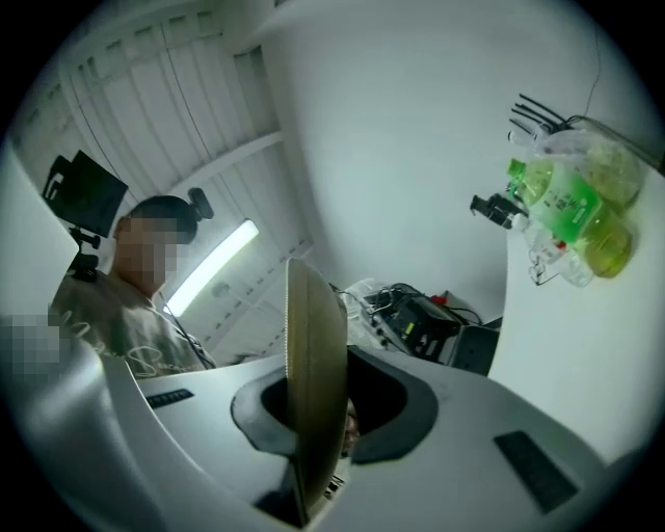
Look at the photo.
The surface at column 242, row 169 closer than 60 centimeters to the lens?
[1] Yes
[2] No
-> [2]
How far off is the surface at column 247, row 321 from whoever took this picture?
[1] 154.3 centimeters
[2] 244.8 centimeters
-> [2]
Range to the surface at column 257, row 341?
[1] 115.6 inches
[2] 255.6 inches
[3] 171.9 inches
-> [1]
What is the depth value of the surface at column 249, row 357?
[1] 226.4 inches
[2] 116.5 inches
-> [2]
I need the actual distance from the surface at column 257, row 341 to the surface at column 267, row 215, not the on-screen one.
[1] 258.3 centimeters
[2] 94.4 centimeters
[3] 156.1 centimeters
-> [1]
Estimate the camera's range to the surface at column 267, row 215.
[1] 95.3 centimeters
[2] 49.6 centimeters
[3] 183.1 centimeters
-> [3]
